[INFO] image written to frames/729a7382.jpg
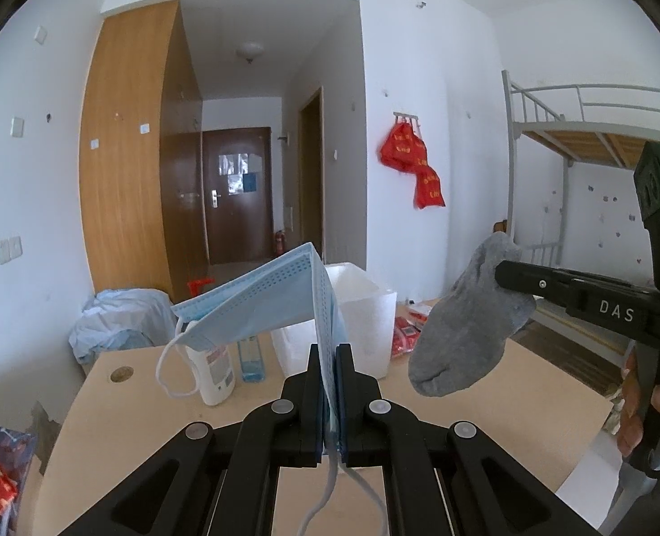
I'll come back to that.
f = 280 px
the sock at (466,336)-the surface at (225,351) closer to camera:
The sock at (466,336).
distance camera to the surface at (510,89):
43.6 in.
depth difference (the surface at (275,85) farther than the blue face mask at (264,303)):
117.5 in.
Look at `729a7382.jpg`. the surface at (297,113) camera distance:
114.5 in.
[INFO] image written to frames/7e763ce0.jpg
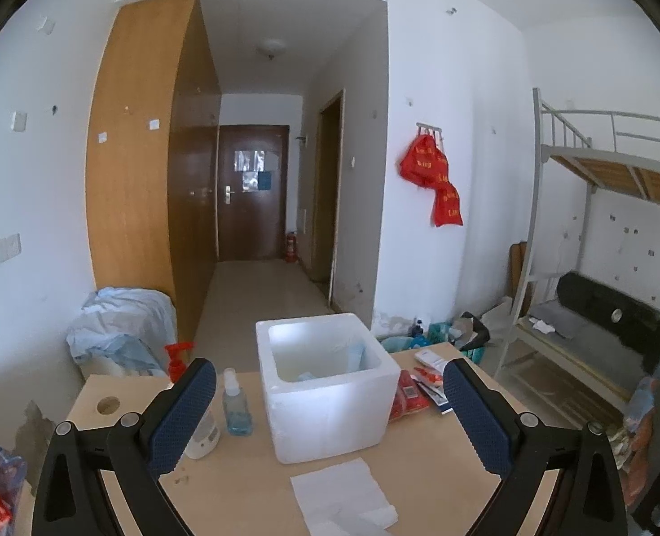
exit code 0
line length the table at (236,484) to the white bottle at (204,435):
3.4 in.
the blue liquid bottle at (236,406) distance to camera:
14.4 in.
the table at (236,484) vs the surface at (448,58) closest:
The table at (236,484).
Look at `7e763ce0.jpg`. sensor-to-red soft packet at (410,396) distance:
17.4 in.
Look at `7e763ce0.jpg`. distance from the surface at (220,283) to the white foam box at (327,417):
119.1 in.
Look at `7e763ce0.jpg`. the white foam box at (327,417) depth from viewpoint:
12.3 in.
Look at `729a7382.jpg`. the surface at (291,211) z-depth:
141.5 in.
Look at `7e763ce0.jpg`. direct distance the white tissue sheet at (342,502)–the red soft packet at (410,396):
9.0 in.
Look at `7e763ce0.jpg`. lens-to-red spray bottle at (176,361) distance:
11.4 in.
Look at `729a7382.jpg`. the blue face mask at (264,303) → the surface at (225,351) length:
12.0 in.
